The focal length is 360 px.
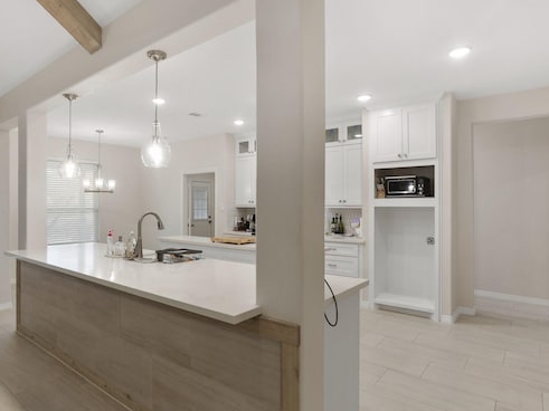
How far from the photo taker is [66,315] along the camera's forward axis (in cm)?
288

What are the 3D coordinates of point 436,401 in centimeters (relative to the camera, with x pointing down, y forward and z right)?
(134, 250, 111)

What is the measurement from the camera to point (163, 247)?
19.3 feet

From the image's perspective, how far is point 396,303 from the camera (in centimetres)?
449

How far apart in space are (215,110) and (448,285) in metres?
3.58

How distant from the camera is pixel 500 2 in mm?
2341

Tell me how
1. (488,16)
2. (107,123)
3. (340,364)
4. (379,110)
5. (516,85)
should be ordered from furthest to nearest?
(107,123) → (379,110) → (516,85) → (488,16) → (340,364)

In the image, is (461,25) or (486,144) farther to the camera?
(486,144)

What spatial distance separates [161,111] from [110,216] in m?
3.26

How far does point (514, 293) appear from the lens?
5171 mm

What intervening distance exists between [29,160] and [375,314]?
167 inches

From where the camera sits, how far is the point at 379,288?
15.5 feet

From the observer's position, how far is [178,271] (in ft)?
8.11

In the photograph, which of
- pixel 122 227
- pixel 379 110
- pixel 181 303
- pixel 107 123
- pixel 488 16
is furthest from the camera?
pixel 122 227

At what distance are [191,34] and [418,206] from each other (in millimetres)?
3290

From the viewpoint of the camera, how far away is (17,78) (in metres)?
3.64

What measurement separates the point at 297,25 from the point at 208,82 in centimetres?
242

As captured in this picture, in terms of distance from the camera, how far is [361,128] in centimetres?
493

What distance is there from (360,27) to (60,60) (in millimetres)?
2519

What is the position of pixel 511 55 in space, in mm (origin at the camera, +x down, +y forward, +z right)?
(-1254, 3132, 1974)

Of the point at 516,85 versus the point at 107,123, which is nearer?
the point at 516,85

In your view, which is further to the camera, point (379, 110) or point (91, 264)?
point (379, 110)

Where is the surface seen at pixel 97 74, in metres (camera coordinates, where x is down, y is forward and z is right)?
(-0.99, 2.68, -1.33)
